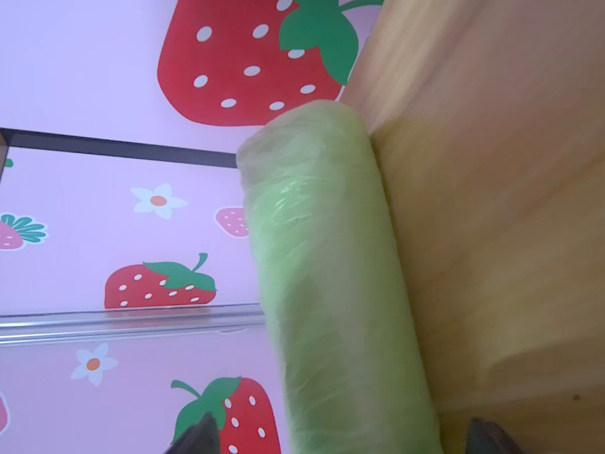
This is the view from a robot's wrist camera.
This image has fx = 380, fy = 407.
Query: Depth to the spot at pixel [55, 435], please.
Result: 22.7 inches
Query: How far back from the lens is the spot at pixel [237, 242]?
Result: 22.7 inches
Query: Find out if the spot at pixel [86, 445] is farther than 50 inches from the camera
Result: nope
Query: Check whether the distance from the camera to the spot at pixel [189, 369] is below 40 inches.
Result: yep
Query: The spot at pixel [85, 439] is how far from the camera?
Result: 22.9 inches
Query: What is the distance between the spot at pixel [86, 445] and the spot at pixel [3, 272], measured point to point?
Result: 10.1 inches
